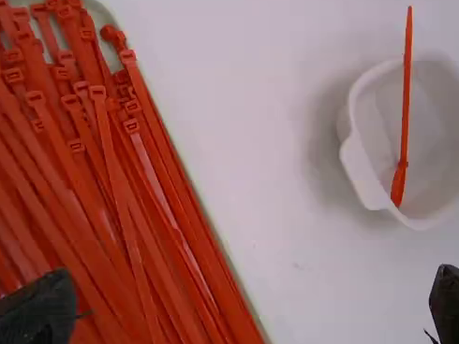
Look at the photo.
[INFO] gripper aim correction toward the tray at 107,15: 9.7 cm to the left, 4.9 cm up
[INFO] the bowl at 353,127 side relative to gripper (left/right): right
[INFO] viewer distance to the bowl at 353,127: 28.5 cm
